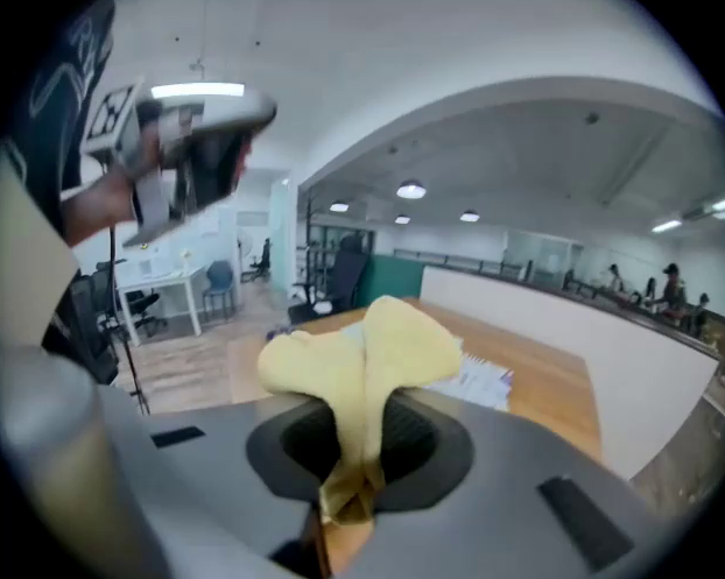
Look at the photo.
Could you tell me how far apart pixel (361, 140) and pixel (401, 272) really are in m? 1.40 m
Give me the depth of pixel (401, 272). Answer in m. 1.28 m
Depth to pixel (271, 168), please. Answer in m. 2.42 m
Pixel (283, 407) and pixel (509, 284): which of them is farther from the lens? pixel (509, 284)
